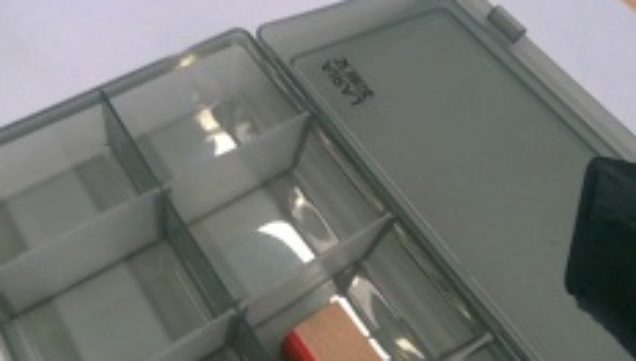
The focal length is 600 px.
Is distance camera to the point at (53,62) smaller than 34 centimeters?
Yes
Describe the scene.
A translucent grey plastic organizer with several compartments lies open on a pale surface. Most of the visible compartments look empty, but one near the bottom holds a block-like item with a brown top and a red side. A dark object pokes in from the right edge, over the lid.
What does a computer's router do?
A router passes data between networks, such as between a home network and the internet.
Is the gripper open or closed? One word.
Unclear
The small wooden block seen at (345,356) to the point at (155,50), how far in cm?
Approximately 16.4 centimeters
please estimate depth for the small wooden block seen at (345,356)
Answer in cm.
Approximately 21.1 centimeters
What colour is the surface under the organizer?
It is a pale, whitish lavender.
